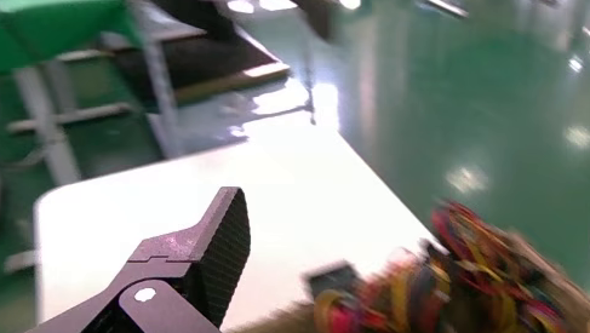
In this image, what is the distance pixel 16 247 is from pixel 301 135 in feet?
3.968

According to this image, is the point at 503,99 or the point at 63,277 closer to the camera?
the point at 63,277

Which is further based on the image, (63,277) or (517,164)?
(517,164)

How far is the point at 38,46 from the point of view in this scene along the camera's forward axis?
4.402ft

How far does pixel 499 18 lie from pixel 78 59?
250.7 centimetres

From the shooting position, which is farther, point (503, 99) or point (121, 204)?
point (503, 99)

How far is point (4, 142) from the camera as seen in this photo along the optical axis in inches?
95.01

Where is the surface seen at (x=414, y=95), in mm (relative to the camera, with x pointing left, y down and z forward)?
(-600, -357, 2578)

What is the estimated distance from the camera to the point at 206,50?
1.892 metres

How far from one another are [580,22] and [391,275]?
10.992 feet

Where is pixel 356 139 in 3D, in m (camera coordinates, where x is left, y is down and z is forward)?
(-0.274, -0.116, 2.288)

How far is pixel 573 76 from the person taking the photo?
2.573 m

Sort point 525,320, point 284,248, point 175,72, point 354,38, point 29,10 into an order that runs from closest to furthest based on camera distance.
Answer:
point 525,320, point 284,248, point 29,10, point 175,72, point 354,38

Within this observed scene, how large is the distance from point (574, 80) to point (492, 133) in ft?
2.343

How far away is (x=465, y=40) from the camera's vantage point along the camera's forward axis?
303.5 centimetres

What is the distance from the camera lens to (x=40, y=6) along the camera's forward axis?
130.0 cm

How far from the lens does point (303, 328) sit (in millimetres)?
397

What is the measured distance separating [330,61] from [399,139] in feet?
2.852

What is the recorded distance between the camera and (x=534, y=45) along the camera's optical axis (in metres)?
2.905

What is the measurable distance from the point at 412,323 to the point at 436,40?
2943mm

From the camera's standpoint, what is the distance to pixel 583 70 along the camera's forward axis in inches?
102.70

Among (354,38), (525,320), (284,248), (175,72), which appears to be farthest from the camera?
(354,38)

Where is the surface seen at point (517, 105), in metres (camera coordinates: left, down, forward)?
(-1.067, -0.292, 2.401)
